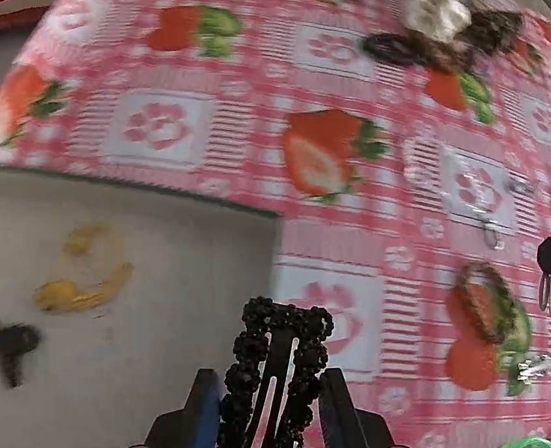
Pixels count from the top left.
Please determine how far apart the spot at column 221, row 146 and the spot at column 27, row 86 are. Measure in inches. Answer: 6.7 inches.
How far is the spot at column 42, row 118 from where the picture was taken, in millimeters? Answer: 265 millimeters.
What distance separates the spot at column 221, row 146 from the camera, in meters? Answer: 0.274 meters.
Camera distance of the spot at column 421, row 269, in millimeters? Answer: 257 millimeters.
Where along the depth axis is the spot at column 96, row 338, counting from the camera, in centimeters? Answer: 20.0 centimeters.
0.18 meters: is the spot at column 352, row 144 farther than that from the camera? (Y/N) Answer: Y.
